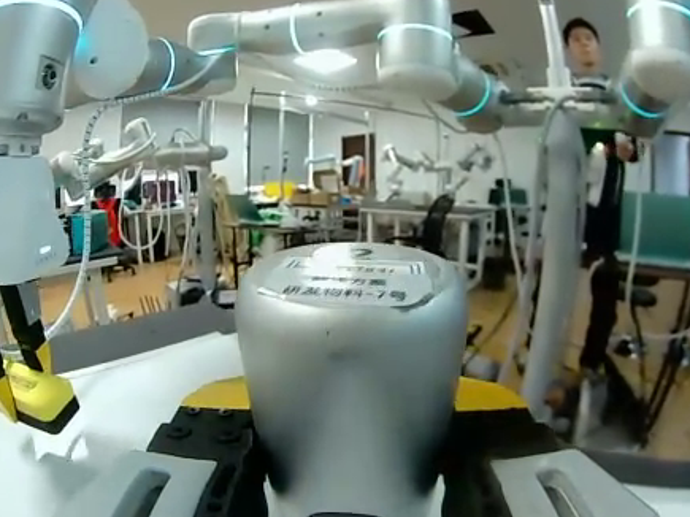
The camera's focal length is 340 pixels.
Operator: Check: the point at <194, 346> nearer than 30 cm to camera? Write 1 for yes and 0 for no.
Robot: 0
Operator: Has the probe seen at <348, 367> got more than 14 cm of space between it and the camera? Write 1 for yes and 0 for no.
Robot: 0
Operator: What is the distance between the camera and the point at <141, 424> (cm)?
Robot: 25.5
